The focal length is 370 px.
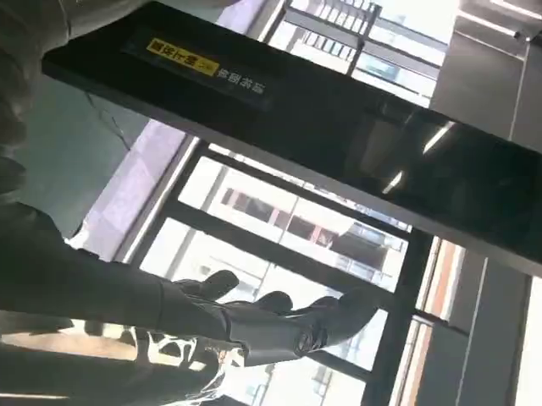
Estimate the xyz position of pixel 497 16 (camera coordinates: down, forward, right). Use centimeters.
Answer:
(-155.0, 297.1, 187.7)

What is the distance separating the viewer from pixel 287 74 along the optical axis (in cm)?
45.4

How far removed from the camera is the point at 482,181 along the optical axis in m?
0.415

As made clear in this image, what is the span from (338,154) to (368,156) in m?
0.036

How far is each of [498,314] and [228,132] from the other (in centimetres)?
242.8

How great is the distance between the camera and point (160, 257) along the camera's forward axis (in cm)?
289.3

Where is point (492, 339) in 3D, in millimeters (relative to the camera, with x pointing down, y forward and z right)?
(831, 2166, 1344)

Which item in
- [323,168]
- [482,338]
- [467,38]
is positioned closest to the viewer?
[323,168]

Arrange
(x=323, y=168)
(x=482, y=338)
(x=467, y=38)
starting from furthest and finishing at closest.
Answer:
(x=467, y=38)
(x=482, y=338)
(x=323, y=168)

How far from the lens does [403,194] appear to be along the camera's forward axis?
41.2 centimetres

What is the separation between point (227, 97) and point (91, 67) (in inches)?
6.75

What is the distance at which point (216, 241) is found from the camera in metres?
2.896

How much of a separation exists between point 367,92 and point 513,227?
0.228 m

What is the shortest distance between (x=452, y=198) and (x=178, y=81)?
351 mm

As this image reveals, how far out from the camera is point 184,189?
3031mm

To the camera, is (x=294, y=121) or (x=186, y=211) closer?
(x=294, y=121)

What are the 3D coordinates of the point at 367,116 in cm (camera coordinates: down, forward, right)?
(-10.4, 43.8, 11.6)

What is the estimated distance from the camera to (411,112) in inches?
17.31

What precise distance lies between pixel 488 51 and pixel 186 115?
3.334 m

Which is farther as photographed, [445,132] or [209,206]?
[209,206]

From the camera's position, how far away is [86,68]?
44.9 centimetres

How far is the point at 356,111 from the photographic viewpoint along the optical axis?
440 mm

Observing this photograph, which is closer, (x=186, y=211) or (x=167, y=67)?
(x=167, y=67)
